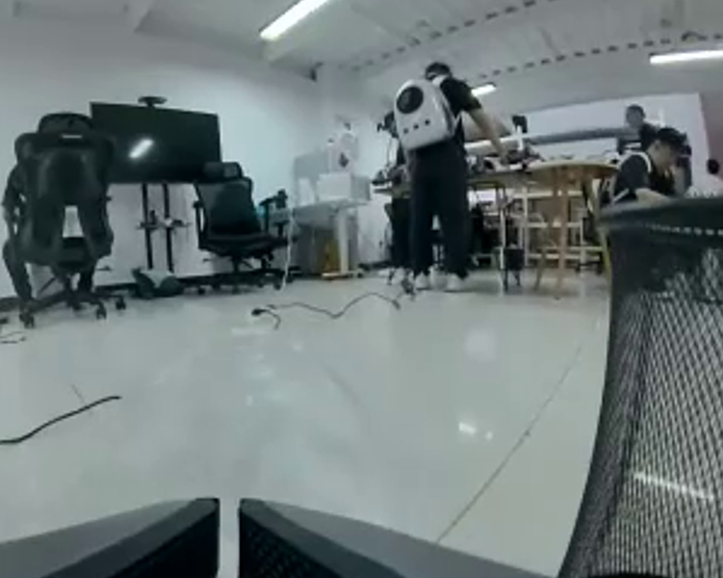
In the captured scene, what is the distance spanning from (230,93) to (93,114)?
1781 millimetres

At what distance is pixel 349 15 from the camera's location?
3.77 meters

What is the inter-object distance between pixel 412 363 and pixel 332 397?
0.28m

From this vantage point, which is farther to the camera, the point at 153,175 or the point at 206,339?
the point at 153,175

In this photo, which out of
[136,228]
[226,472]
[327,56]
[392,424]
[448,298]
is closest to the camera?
[226,472]

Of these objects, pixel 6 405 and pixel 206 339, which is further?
pixel 206 339

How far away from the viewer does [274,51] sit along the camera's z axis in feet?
13.18

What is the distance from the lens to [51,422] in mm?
438

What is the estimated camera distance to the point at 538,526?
327 millimetres

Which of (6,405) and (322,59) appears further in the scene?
(322,59)

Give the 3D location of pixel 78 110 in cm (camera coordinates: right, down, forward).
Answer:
(-236.3, -172.6, 246.7)

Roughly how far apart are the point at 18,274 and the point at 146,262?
1.24 m

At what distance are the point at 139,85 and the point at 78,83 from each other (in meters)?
0.60

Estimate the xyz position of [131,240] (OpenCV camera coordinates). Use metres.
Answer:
(-1.994, -0.486, 2.806)

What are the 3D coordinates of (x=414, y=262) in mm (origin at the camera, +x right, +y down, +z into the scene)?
(354, -177, 2539)

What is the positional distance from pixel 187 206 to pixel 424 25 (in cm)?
349.9

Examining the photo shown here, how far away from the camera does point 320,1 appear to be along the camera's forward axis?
2843 mm

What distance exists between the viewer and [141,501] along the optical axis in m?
0.30

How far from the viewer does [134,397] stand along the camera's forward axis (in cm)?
59.4

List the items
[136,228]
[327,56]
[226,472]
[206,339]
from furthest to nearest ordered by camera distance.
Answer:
[327,56] → [136,228] → [206,339] → [226,472]

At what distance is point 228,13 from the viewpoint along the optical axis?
10.500ft

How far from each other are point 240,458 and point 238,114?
4248 millimetres

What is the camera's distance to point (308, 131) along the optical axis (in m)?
4.70
